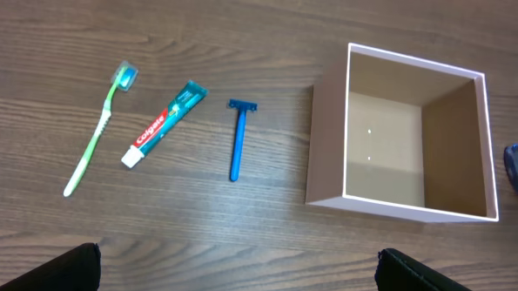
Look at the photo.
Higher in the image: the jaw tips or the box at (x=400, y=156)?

the box at (x=400, y=156)

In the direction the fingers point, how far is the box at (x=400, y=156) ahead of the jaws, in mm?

roughly 313 mm

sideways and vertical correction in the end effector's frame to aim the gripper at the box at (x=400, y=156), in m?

right: 0.243 m, down: 0.113 m

